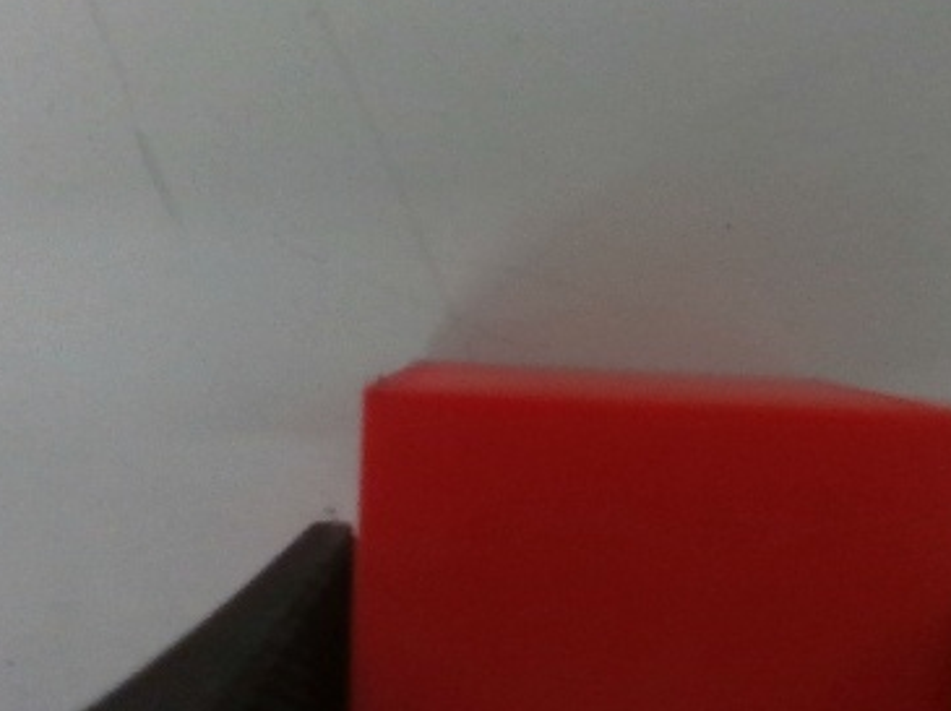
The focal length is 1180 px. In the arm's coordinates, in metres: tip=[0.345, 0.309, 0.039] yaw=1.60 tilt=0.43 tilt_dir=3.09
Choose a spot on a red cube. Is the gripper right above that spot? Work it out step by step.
Red cube: at (663, 571)
Spot straight below the gripper: (631, 621)
Offset right in the picture ≈ 0.001 m
Offset up in the picture ≈ 0.008 m
Picture right, in the arm's axes = (cos(yaw), sin(yaw)) = (cos(1.60), sin(1.60)) = (-0.029, 1.000)
Picture up, in the arm's axes = (-sin(yaw), cos(yaw)) = (-1.000, -0.029)
Move = offset right * picture right + offset up * picture up = 0.001 * (-0.029, 1.000) + 0.008 * (-1.000, -0.029) = (-0.008, 0.001) m
Target = tip + move = (0.345, 0.309) + (-0.008, 0.001) = (0.337, 0.310) m
Distance to move = sqrt((-0.008)^2 + 0.001^2) = 0.008 m
Lined up (within 0.02 m)? 0.008 < 0.02, so yes
